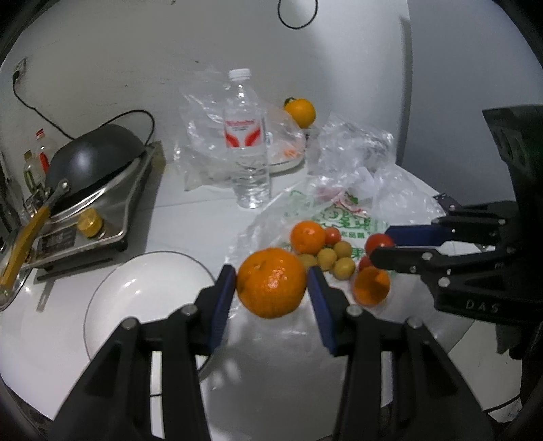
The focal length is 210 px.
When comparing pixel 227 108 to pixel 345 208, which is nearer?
pixel 227 108

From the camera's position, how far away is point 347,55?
533 millimetres

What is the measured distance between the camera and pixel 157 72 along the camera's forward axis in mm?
425

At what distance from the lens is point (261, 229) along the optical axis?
0.224m

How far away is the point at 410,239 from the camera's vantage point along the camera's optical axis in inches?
5.72

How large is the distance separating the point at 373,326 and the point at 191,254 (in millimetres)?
259

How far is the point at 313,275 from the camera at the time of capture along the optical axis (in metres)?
0.109

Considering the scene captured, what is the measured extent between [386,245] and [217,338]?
0.137m

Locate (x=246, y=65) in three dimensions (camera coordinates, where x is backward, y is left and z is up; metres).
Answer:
(-0.495, 0.071, 0.457)

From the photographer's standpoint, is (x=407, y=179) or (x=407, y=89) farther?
(x=407, y=89)

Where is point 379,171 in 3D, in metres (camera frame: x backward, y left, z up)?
(-0.315, -0.188, 0.081)

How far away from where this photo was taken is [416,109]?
0.465 m

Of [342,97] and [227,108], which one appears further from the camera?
[342,97]

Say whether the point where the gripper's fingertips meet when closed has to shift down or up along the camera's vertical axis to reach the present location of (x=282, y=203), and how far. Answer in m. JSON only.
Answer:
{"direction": "up", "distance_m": 0.056}

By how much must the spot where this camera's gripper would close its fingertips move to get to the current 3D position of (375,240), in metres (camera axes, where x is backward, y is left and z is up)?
(-0.021, -0.085, 0.017)

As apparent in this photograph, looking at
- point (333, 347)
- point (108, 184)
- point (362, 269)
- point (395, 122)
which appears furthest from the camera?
point (395, 122)

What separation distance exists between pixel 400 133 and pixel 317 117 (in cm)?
46.6

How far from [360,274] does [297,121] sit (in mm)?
477

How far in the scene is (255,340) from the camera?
0.574 feet

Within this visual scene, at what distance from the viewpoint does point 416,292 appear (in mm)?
194

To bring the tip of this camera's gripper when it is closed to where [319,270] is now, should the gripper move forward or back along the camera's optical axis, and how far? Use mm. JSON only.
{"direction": "back", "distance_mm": 18}

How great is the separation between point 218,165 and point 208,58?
37.0cm

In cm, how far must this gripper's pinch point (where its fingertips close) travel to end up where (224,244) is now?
17.1

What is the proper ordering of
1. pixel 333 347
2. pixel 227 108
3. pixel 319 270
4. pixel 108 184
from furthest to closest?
pixel 108 184 > pixel 227 108 > pixel 319 270 > pixel 333 347

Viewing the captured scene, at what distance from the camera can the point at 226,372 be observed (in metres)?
0.149

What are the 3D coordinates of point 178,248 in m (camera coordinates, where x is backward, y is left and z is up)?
(-0.285, 0.136, -0.044)

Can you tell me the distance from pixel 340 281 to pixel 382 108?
81.0 centimetres
